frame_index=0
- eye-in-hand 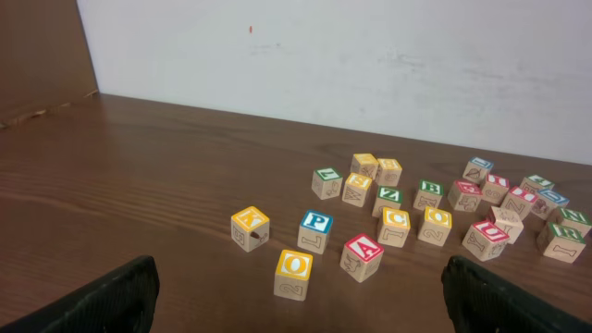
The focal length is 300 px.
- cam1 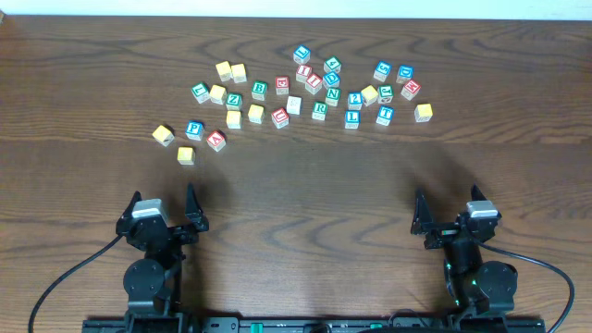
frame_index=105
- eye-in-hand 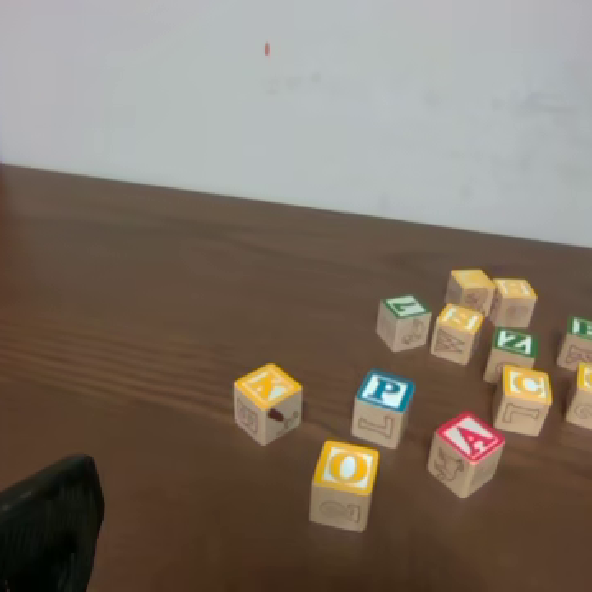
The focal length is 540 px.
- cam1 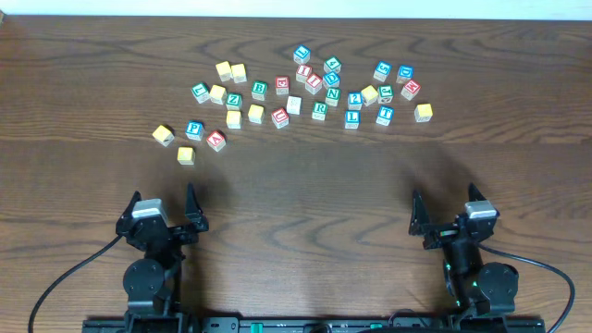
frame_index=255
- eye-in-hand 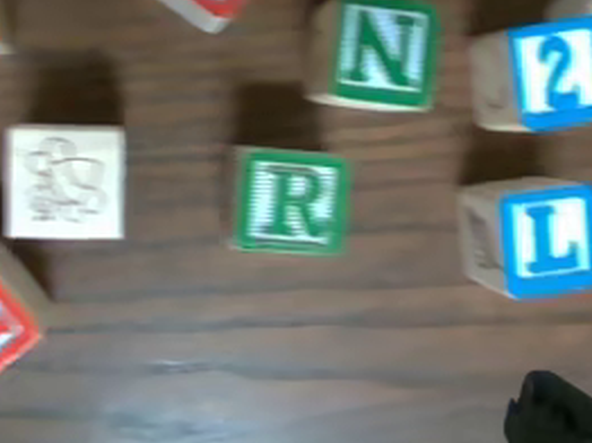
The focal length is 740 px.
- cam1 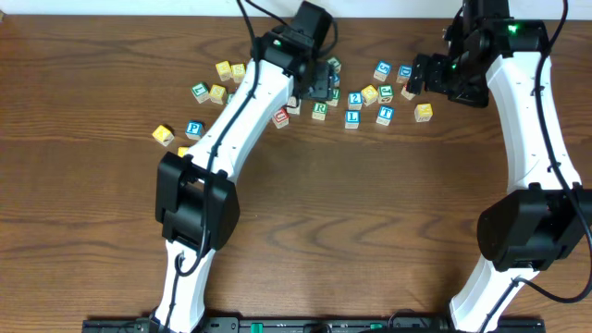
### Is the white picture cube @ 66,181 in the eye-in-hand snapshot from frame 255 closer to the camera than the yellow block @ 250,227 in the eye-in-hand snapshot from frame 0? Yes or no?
Yes.

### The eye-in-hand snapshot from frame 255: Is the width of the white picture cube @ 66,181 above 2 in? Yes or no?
No.

